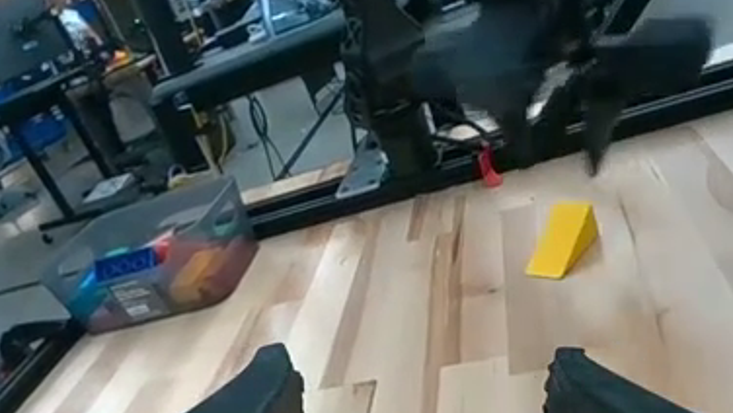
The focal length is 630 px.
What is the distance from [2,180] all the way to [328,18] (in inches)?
188.48

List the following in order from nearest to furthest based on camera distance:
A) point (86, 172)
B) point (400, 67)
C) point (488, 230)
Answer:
point (488, 230), point (400, 67), point (86, 172)

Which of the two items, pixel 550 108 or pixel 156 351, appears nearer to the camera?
pixel 156 351

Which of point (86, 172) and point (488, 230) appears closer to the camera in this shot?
point (488, 230)

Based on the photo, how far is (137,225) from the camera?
27.73 inches

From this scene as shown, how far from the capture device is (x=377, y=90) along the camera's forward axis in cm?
60.8

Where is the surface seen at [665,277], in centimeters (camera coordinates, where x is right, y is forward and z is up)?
(18.9, 39.6, -4.5)

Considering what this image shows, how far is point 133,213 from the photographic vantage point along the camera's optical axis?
0.707 m

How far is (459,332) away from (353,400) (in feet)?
0.279

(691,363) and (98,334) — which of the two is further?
(98,334)

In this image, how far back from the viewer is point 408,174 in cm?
65.8

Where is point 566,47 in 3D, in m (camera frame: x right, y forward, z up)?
(0.112, 0.364, 0.089)

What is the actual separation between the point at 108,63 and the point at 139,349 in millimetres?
4617

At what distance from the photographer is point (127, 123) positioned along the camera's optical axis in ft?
15.943

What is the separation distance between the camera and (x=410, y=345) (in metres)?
0.430

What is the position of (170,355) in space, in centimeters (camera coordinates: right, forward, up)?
(-17.2, 54.5, -13.1)

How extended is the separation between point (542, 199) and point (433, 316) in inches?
6.47

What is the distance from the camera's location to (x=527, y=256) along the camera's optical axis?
476 mm

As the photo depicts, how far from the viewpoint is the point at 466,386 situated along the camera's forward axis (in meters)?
0.372

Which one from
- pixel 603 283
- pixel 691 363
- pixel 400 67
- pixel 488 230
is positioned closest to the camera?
pixel 691 363

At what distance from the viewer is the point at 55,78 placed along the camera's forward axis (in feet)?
13.484

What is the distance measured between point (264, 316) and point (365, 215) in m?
0.168

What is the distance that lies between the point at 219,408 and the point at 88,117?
16.240 ft
